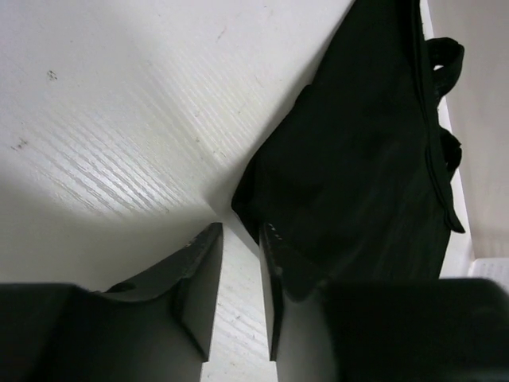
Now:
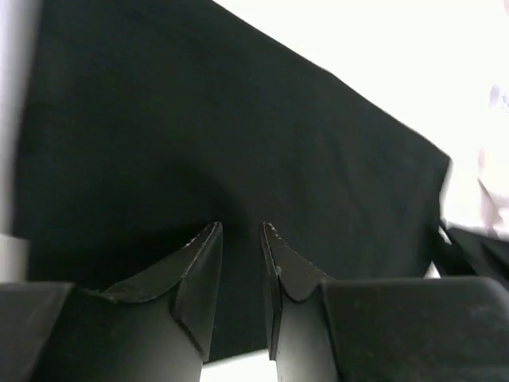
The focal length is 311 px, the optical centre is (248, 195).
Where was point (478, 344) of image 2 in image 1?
on the gripper
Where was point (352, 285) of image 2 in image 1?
on the gripper
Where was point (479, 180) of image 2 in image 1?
out of view
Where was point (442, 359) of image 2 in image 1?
on the gripper
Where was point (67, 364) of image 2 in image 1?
on the gripper
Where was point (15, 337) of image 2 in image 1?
on the gripper
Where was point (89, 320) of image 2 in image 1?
on the gripper
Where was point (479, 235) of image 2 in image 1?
out of view
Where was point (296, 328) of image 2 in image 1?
on the gripper
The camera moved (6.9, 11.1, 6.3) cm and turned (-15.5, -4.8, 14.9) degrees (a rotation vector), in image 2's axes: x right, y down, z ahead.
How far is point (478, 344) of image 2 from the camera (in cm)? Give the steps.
Match in image 1: it moves with the camera, so can't triangulate
Depth by eye ≈ 2.9 cm
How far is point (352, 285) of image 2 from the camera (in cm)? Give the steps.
Match in image 1: it moves with the camera, so can't triangulate
Depth by eye ≈ 3.3 cm
